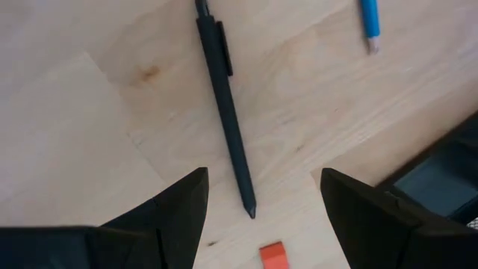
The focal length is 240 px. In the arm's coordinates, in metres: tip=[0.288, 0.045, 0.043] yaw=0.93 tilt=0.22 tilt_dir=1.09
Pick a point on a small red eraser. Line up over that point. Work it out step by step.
Small red eraser: pixel (272, 256)
Where the gripper would land: (240, 139)
Offset right in the image ≈ 0.029 m
Offset up in the image ≈ -0.108 m
Image right, in the arm's axes = (cos(yaw), sin(yaw)) = (cos(0.93), sin(0.93)) = (0.598, 0.802)
Image up, in the arm's axes = (-sin(yaw), cos(yaw)) = (-0.802, 0.598)
Move = offset right × image right + offset up × image up = 0.029 × (0.598, 0.802) + (-0.108) × (-0.802, 0.598) = (0.104, -0.041) m
New position = tip + move = (0.288, 0.045) + (0.104, -0.041) = (0.392, 0.004) m
Distance to move = √(0.104² + (-0.041)²) = 0.112 m
Lined up before the move (within 0.02 m)? 0.112 ≥ 0.02, so no
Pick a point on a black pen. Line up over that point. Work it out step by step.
Black pen: pixel (225, 98)
Where the gripper would land: (240, 139)
Offset right in the image ≈ -0.010 m
Offset up in the image ≈ 0.026 m
Image right, in the arm's axes = (cos(yaw), sin(yaw)) = (cos(0.93), sin(0.93)) = (0.598, 0.802)
Image up, in the arm's axes = (-sin(yaw), cos(yaw)) = (-0.802, 0.598)
Move = offset right × image right + offset up × image up = -0.010 × (0.598, 0.802) + 0.026 × (-0.802, 0.598) = (-0.027, 0.008) m
New position = tip + move = (0.288, 0.045) + (-0.027, 0.008) = (0.261, 0.053) m
Distance to move = √((-0.027)² + 0.008²) = 0.028 m
Lined up before the move (within 0.02 m)? 0.028 ≥ 0.02, so no
